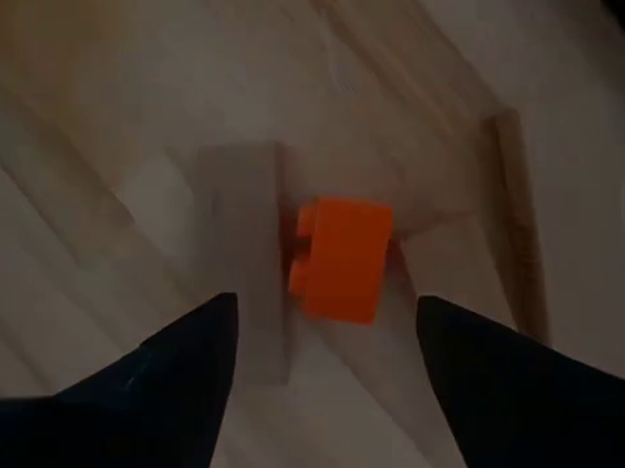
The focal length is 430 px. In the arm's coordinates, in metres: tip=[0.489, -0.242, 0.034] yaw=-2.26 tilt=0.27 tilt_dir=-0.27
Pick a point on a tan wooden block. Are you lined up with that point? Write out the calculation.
Tan wooden block: pixel (249, 260)
Where the gripper would land: (333, 303)
Gap right in the image: about -0.027 m
Gap up in the image: about 0.008 m
Image right, in the arm's axes = (cos(yaw), sin(yaw)) = (cos(-2.26), sin(-2.26)) = (-0.636, -0.772)
Image up, in the arm's axes = (-sin(yaw), cos(yaw)) = (0.772, -0.636)
Move = gap right * image right + gap up * image up = -0.027 * (-0.636, -0.772) + 0.008 * (0.772, -0.636) = (0.023, 0.016) m
Target = tip + move = (0.489, -0.242) + (0.023, 0.016) = (0.512, -0.226) m
Distance to move = sqrt(0.023^2 + 0.016^2) = 0.028 m
Lined up (within 0.02 m)? 0.028 >= 0.02, so no
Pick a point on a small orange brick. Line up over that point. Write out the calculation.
Small orange brick: pixel (343, 258)
Where the gripper would land: (333, 303)
Gap right in the image: about 0.002 m
Gap up in the image: about 0.012 m
Image right, in the arm's axes = (cos(yaw), sin(yaw)) = (cos(-2.26), sin(-2.26)) = (-0.636, -0.772)
Image up, in the arm's axes = (-sin(yaw), cos(yaw)) = (0.772, -0.636)
Move = gap right * image right + gap up * image up = 0.002 * (-0.636, -0.772) + 0.012 * (0.772, -0.636) = (0.008, -0.009) m
Target = tip + move = (0.489, -0.242) + (0.008, -0.009) = (0.497, -0.251) m
Distance to move = sqrt(0.008^2 + (-0.009)^2) = 0.012 m
Lined up before moving (within 0.02 m)? 0.012 < 0.02, so yes
